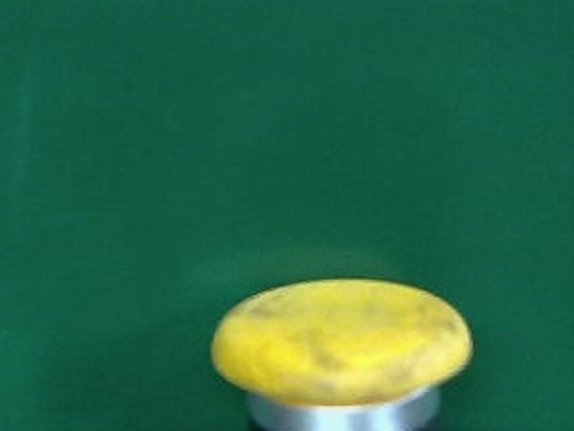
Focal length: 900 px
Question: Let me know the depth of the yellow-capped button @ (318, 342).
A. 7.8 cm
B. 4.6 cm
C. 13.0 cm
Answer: C

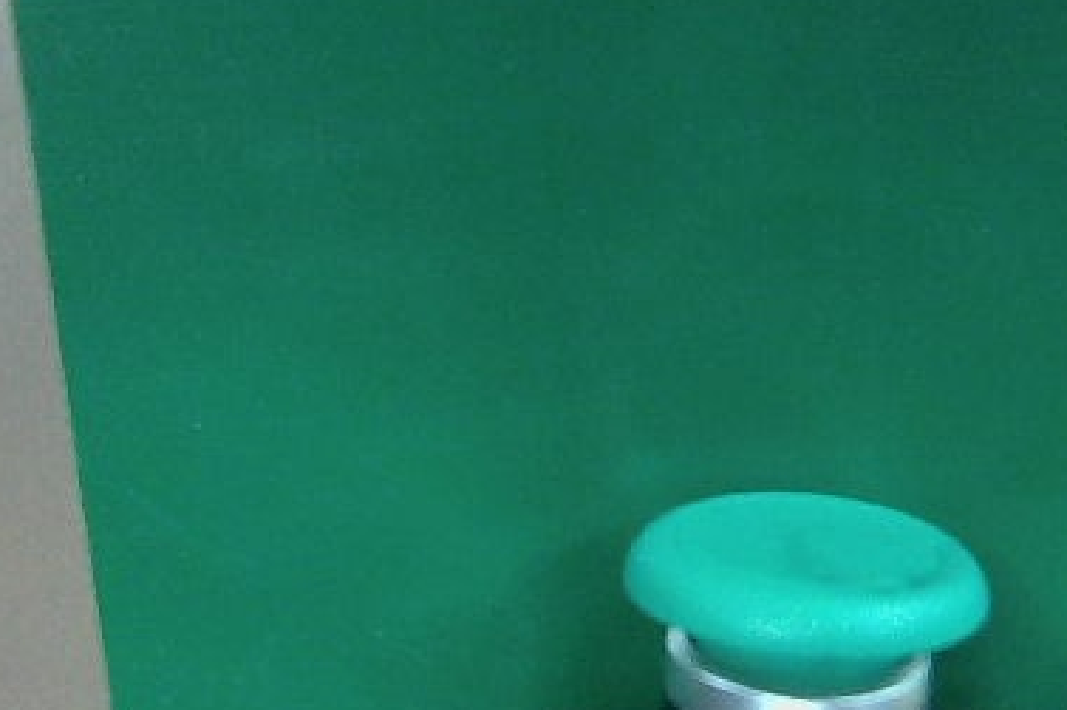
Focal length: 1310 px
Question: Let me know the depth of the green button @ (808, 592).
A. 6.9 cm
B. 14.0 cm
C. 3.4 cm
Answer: B

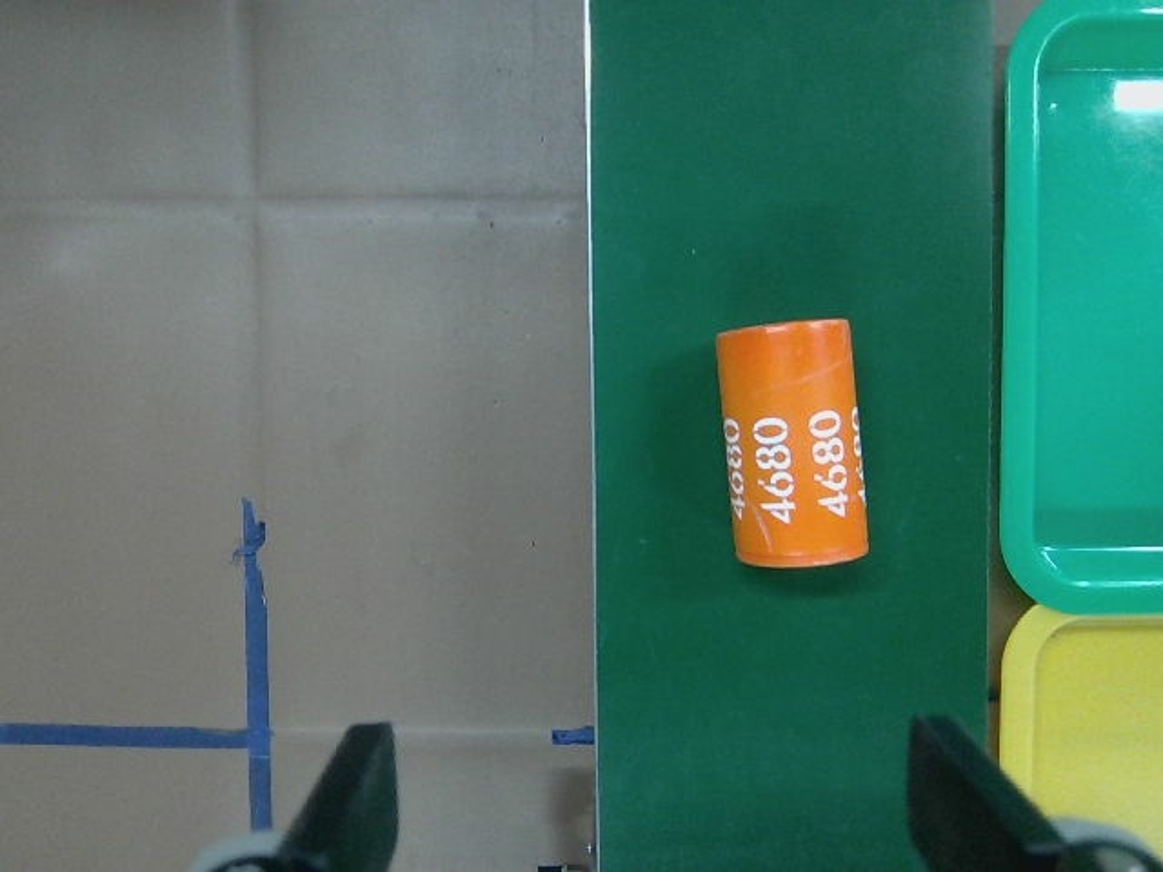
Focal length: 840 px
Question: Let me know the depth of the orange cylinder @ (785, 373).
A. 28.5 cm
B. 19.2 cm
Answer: A

